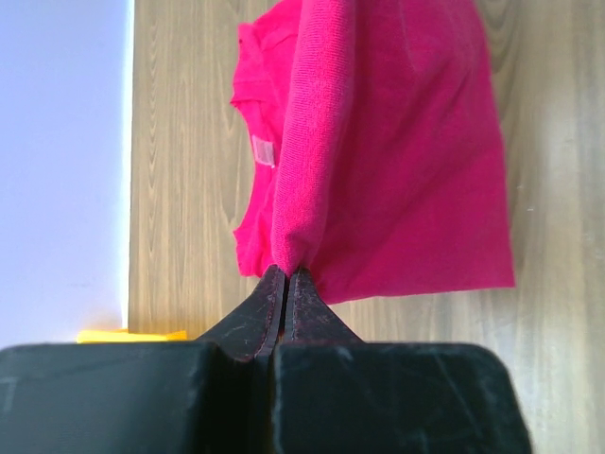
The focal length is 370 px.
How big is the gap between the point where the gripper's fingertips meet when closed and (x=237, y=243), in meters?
0.26

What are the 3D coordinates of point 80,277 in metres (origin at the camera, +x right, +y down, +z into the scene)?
(-0.329, 0.066, 0.537)

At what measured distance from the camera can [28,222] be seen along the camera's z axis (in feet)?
1.60

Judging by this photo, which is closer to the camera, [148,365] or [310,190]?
[148,365]

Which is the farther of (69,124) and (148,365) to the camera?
(69,124)

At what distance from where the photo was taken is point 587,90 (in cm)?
22.4

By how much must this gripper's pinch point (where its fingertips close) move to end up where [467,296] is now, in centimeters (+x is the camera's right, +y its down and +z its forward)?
(12.2, 3.0, 11.5)

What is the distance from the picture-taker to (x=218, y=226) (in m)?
0.44

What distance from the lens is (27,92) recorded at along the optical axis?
48.6cm

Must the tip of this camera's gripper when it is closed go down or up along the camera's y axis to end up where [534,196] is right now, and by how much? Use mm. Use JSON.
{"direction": "up", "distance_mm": 40}

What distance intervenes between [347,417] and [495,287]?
23.9 cm

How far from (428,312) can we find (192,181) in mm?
328

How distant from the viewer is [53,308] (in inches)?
20.05

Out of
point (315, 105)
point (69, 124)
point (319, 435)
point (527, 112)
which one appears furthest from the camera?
point (69, 124)

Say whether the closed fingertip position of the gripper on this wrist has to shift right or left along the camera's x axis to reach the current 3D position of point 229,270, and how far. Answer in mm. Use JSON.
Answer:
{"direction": "left", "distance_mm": 81}

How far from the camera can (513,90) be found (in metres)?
0.25

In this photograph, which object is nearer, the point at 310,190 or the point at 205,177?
the point at 310,190

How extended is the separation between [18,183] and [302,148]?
1.678 ft

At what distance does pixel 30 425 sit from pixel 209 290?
42.9cm

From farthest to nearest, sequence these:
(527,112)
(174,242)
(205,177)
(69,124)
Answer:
(69,124), (174,242), (205,177), (527,112)

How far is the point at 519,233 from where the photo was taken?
245 millimetres

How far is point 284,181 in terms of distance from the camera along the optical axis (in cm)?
13.3

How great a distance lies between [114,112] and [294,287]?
58.1 cm

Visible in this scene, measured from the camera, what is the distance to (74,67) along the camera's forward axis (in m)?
0.53

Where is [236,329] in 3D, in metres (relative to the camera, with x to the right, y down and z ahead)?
(-0.015, 0.022, 0.083)

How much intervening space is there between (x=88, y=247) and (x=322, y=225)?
0.53 metres

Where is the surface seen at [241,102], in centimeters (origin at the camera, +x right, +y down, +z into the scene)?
(-7.0, -14.2, 40.4)
